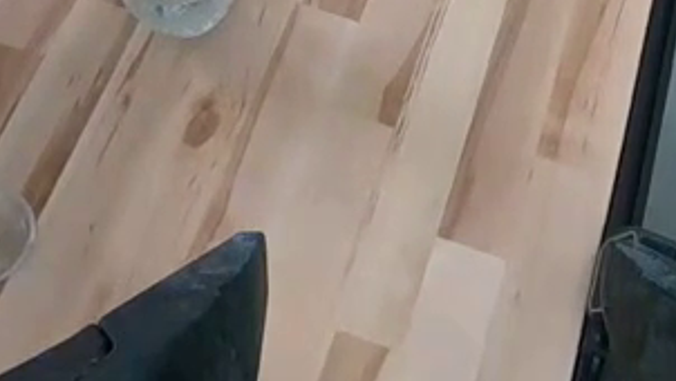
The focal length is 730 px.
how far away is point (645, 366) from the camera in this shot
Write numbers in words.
ninety-two millimetres
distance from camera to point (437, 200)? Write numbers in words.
four hundred thirty-five millimetres
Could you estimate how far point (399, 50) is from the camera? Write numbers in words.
four hundred sixty-five millimetres
